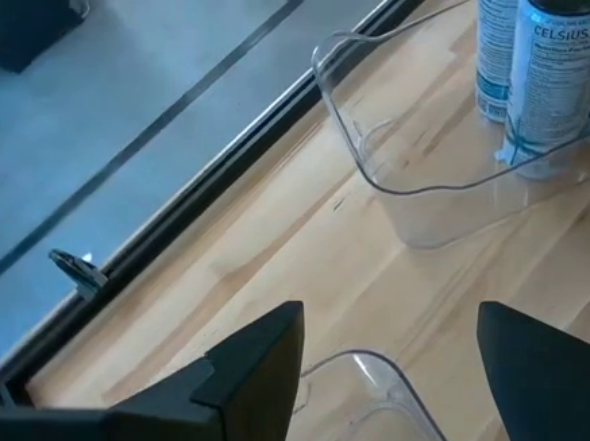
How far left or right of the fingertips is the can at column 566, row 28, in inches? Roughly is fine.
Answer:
4 in to the right, more or less.
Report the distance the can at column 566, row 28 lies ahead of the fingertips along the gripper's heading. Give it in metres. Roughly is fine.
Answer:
Roughly 0.17 m ahead of the tips.
